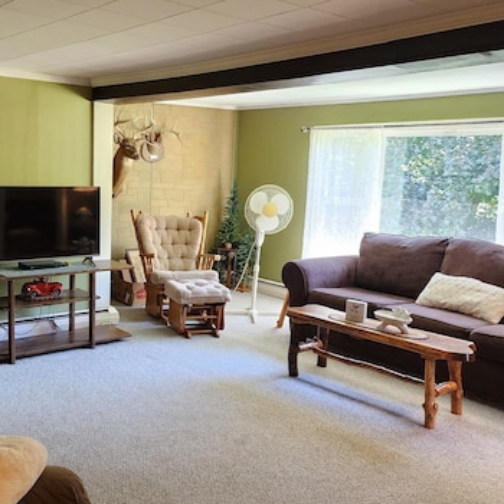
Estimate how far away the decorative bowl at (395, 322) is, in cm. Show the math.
Edges: (374, 312), (408, 326)
Physical span: about 23.2 cm
Span in the image = sqrt((408 - 374)^2 + (326 - 312)^2) = 37 px
Focal length: about 610 px
Depth = focal length * physical span / span in the image = 610 * 23.2 / 37 = 382.5 cm
